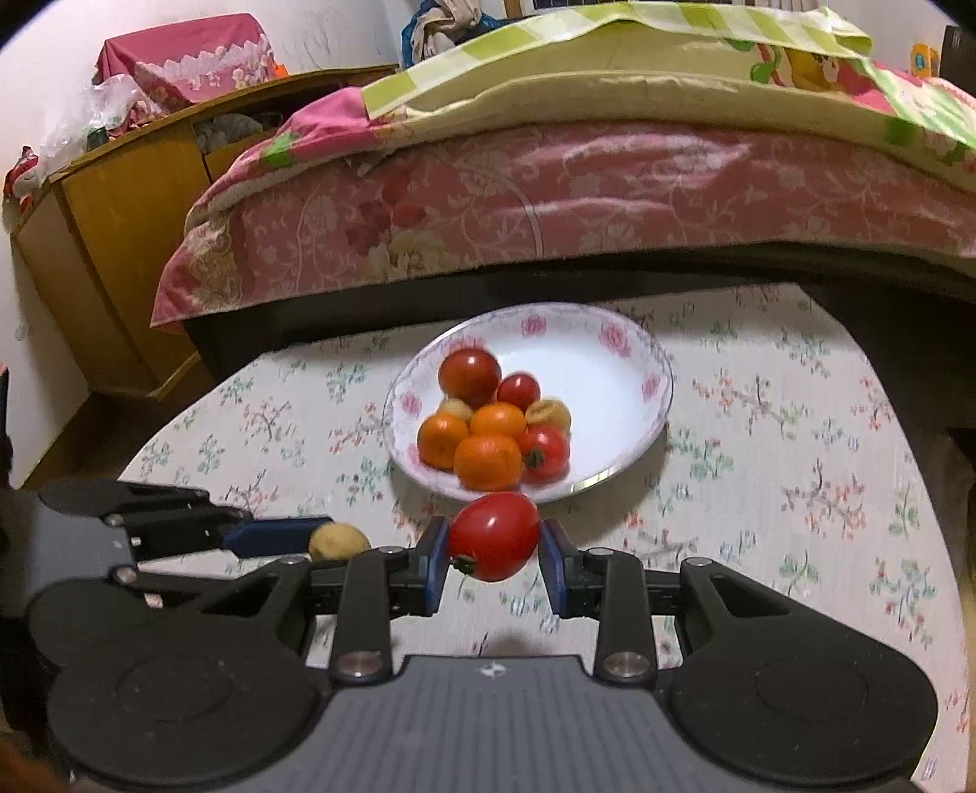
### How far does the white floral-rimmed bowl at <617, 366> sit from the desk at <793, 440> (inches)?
roughly 5.1 inches

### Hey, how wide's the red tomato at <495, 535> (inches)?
roughly 1.2 inches

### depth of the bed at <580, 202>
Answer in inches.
roughly 12.1 inches

